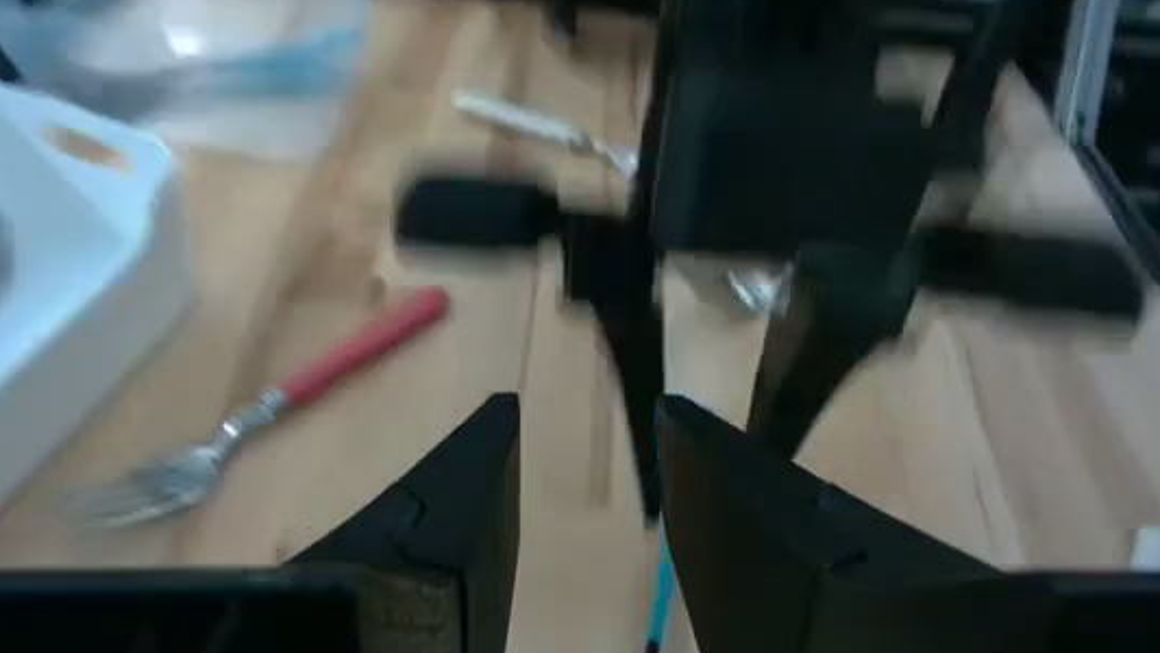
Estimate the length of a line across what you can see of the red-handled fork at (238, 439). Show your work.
Actual span ≈ 17.5 cm
Endpoints: (97, 528), (446, 311)
Apparent span = √((446 − 97)² + (528 − 311)²) = 411 px
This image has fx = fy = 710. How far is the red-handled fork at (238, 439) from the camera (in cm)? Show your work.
Depth = focal length × actual span ÷ apparent span = 710 × 17.5 ÷ 411 = 30.2 cm
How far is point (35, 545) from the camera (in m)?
0.271
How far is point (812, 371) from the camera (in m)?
0.186
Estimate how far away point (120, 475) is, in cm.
29.2
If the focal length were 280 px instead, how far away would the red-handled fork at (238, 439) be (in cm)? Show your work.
Depth = focal length × actual span ÷ apparent span = 280 × 17.5 ÷ 411 = 11.9 cm
